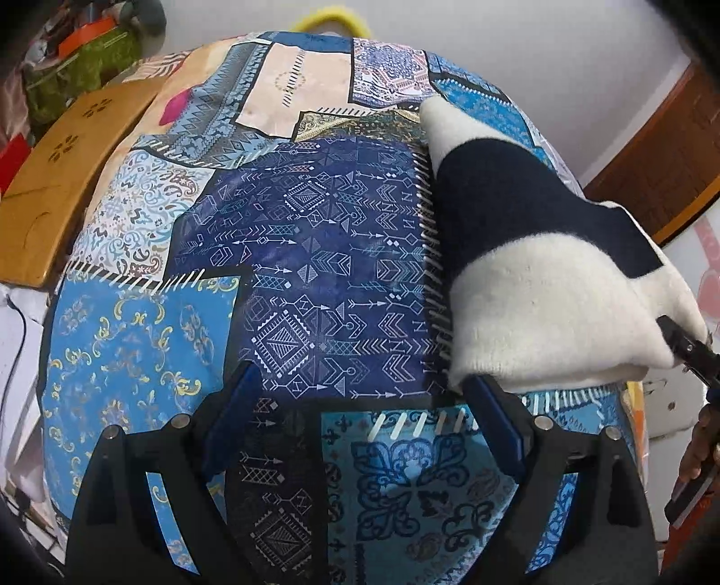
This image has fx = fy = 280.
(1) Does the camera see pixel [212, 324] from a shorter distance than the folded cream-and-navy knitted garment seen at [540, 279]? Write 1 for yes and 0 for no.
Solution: 0
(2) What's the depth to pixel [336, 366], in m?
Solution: Its depth is about 0.139 m.
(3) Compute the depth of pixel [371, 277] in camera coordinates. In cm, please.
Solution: That's 17.4 cm.
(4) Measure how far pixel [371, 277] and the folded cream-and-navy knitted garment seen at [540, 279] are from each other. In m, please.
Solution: About 0.101 m, straight-line.
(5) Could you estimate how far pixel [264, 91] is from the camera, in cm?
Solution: About 34.8 cm from the camera.
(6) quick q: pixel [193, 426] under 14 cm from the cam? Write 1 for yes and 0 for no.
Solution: 1
